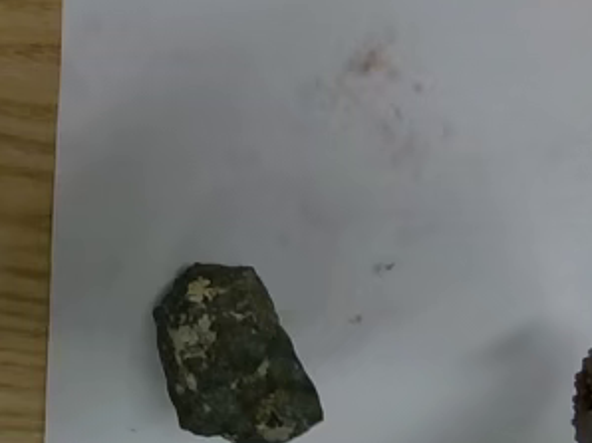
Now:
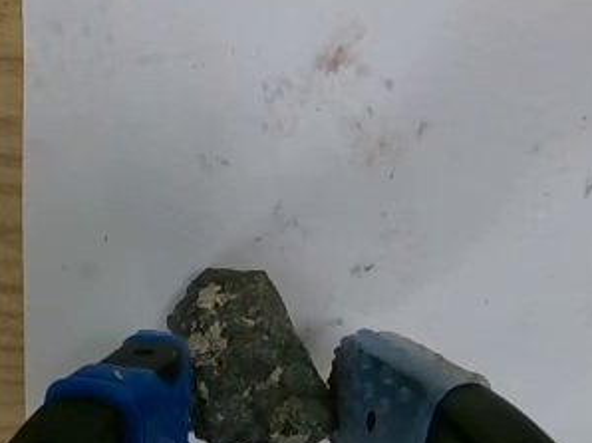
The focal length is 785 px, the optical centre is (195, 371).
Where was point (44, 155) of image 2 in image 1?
[82, 144]
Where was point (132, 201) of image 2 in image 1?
[165, 192]
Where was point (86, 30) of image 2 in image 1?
[130, 23]
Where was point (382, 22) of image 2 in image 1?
[419, 26]
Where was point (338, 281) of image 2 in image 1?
[363, 276]
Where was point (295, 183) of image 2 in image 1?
[326, 180]
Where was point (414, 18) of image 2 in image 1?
[450, 24]
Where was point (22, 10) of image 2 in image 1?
[68, 0]
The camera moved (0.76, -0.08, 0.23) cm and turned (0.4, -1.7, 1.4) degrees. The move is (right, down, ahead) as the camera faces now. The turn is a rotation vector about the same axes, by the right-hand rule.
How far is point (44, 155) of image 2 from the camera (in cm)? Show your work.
In image 1: (82, 144)
Lens distortion: small
Without the rotation = (82, 144) rotated by (-0.4, 1.7, -1.4) degrees = (100, 153)
Parallax in x = 100 - 44 = 56 px
Pixels from centre = 100 - 195 = -95 px
Depth = (focal length × move right - pixels from centre × move ahead) / parallax = (785 × 0.76 - (-95) × 0.23) / 56 = (596.6 - (-21.85)) / 56 = 618.45 / 56 = 11.0 cm
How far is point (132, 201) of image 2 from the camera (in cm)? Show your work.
In image 1: (165, 192)
Lens distortion: small
Without the rotation = (165, 192) rotated by (-0.4, 1.7, -1.4) degrees = (184, 198)
Parallax in x = 184 - 132 = 52 px
Pixels from centre = 184 - 195 = -11 px
Depth = (focal length × move right - pixels from centre × move ahead) / parallax = (785 × 0.76 - (-11) × 0.23) / 52 = (596.6 - (-2.53)) / 52 = 599.13 / 52 = 11.5 cm
